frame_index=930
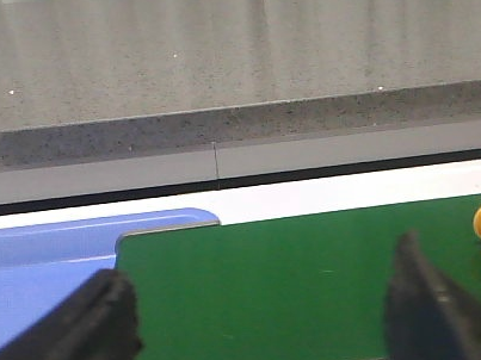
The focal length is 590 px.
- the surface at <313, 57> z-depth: 662 mm.
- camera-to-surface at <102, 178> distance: 593 mm.
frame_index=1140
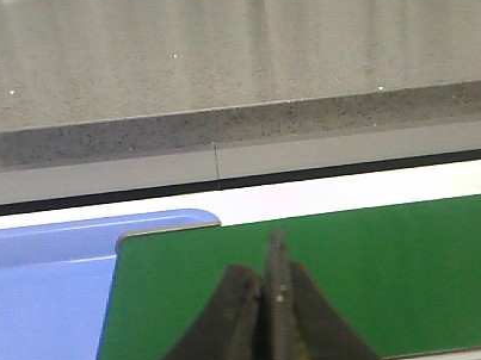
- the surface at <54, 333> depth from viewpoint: 444 mm.
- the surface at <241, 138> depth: 581 mm.
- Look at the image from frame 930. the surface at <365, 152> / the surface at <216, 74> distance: 183 mm.
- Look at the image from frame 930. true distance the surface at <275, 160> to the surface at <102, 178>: 174 mm.
